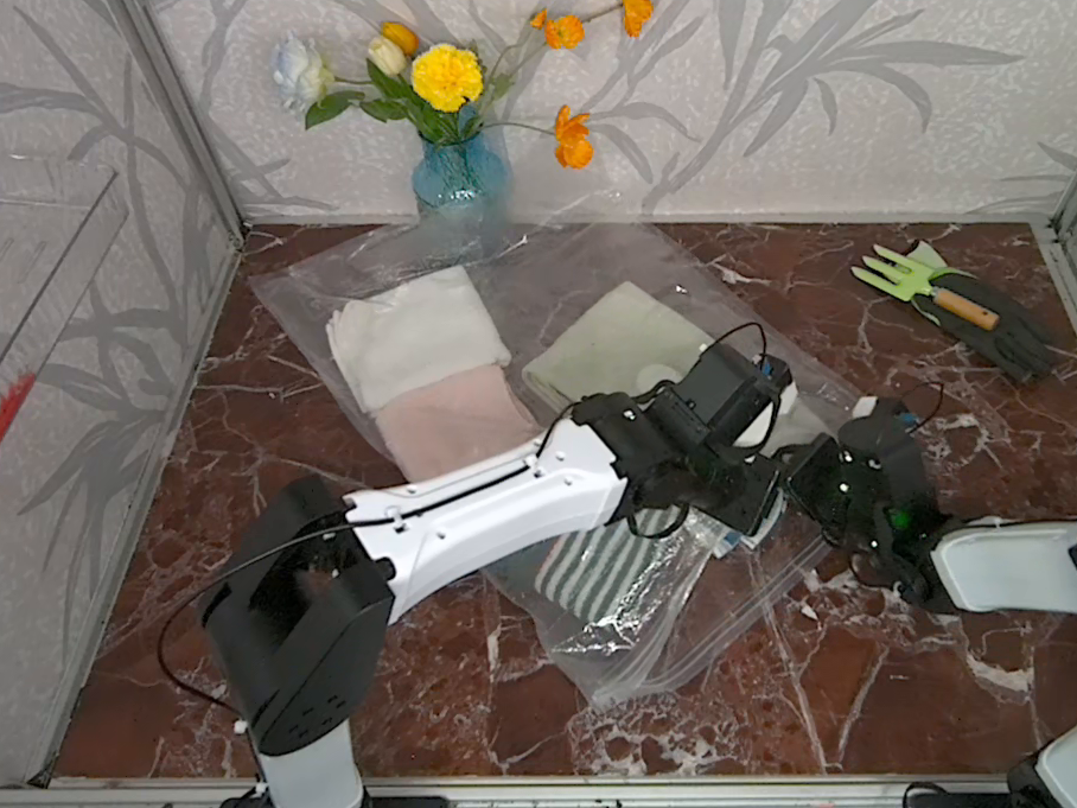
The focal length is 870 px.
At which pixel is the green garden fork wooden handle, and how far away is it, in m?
(949, 301), 1.122 m
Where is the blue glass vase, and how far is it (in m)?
(454, 185), 1.128 m
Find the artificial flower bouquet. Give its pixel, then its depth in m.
(443, 90), 0.923 m
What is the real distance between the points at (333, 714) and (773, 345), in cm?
69.5
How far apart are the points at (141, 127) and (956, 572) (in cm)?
100.7
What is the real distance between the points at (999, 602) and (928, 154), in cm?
71.7
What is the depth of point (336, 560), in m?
0.499
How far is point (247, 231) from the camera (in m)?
1.244
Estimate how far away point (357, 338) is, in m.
1.076
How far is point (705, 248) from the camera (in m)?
1.207
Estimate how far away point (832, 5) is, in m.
1.028
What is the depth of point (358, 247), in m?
1.113
